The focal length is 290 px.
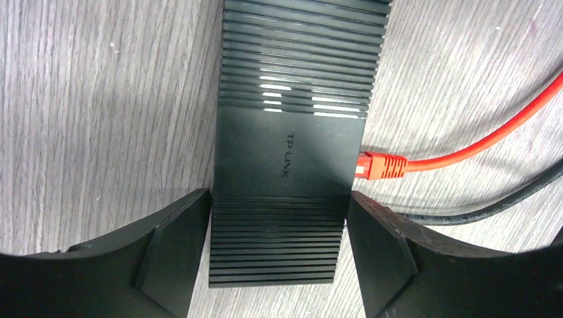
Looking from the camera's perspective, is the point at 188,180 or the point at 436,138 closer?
the point at 188,180

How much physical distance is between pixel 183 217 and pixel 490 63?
0.588ft

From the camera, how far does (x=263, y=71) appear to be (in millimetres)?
112

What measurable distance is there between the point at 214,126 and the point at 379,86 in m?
0.09

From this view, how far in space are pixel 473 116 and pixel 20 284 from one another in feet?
0.67

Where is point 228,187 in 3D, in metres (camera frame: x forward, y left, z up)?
(0.125, 0.023, -0.012)

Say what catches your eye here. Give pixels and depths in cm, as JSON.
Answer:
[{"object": "mid-table switch", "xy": [289, 146], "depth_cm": 12.3}]

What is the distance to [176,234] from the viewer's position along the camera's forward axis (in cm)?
10.4

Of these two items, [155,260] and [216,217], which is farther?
[216,217]

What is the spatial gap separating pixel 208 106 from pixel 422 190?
13.7cm

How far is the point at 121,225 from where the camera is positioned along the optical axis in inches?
5.83

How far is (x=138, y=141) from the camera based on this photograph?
136mm

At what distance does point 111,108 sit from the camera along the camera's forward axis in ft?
0.42

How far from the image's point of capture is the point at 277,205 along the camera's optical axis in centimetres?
13.1

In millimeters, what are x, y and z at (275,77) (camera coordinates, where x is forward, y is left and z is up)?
(113, 2, 32)

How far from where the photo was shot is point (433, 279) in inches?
2.48

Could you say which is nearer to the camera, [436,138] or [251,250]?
[251,250]

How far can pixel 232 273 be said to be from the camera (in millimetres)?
139
